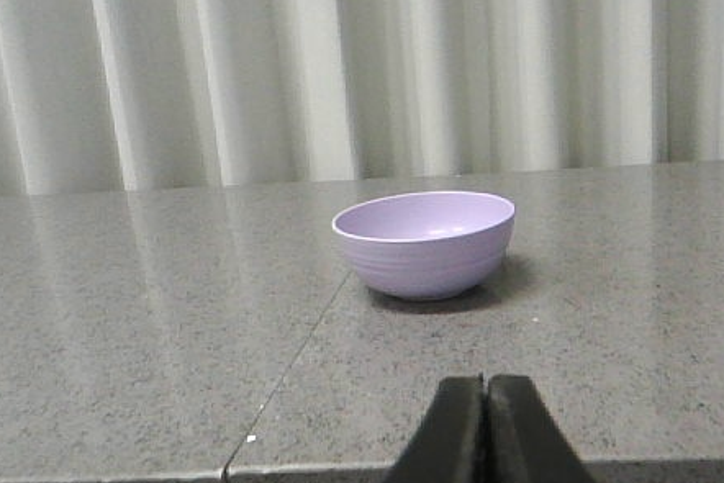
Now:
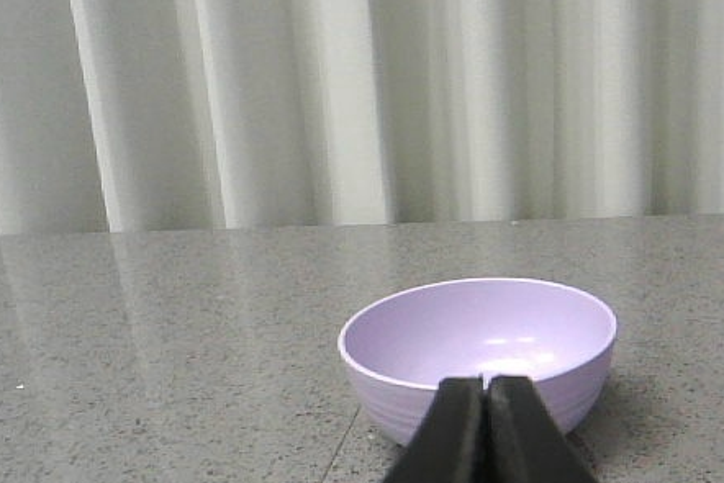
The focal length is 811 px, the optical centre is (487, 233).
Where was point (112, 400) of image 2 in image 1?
[165, 283]
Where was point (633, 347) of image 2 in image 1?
[536, 244]
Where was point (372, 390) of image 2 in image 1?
[359, 248]
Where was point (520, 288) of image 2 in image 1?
[454, 197]
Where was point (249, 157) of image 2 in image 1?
[241, 128]
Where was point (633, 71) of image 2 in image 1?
[548, 55]
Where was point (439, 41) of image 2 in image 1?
[395, 32]
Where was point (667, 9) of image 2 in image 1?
[574, 6]
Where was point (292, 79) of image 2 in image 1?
[275, 64]
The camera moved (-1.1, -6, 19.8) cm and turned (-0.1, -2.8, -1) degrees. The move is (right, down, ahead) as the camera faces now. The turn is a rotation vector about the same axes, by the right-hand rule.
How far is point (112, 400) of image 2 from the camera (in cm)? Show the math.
Match in image 1: (165, 283)
Lens distortion: small
With the camera's turn undone = (165, 283) rotated by (0.1, 2.8, 1) degrees = (209, 276)
Shift in y = 276 - 400 = -124 px
Pixels from centre = 276 - 233 = 43 px
Depth = (focal length × move down - pixels from centre × move ahead) / shift = (811 × (-6) - 43 × 19.8) / (-124) = (-4866 - 851.4) / (-124) = -5717.4 / (-124) = 46.1 cm
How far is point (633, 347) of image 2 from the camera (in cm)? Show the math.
Match in image 1: (536, 244)
Lens distortion: small
With the camera's turn undone = (536, 244) rotated by (0.1, 2.8, 1) degrees = (576, 244)
Shift in y = 244 - 347 = -103 px
Pixels from centre = 244 - 233 = 11 px
Depth = (focal length × move down - pixels from centre × move ahead) / shift = (811 × (-6) - 11 × 19.8) / (-103) = (-4866 - 217.8) / (-103) = -5083.8 / (-103) = 49.4 cm
